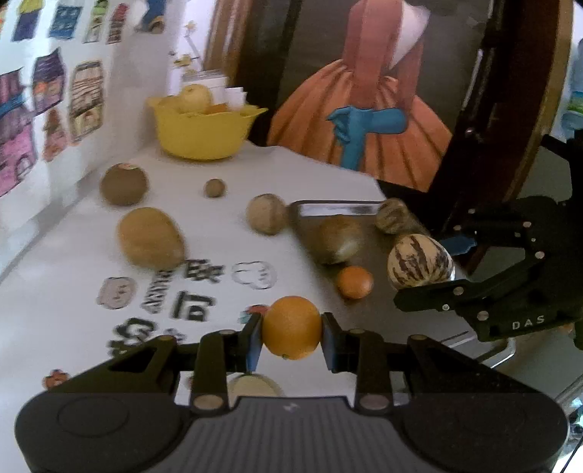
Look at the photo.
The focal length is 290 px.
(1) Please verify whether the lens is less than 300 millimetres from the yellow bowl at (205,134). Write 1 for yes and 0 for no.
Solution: 0
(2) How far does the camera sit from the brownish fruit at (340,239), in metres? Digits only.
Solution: 0.286
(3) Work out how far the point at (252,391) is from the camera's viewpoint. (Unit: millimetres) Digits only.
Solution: 172
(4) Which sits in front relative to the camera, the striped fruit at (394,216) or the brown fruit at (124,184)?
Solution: brown fruit
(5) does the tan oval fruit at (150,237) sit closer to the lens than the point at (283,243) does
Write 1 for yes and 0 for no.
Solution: 1
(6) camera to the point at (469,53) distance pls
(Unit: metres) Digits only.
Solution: 0.660
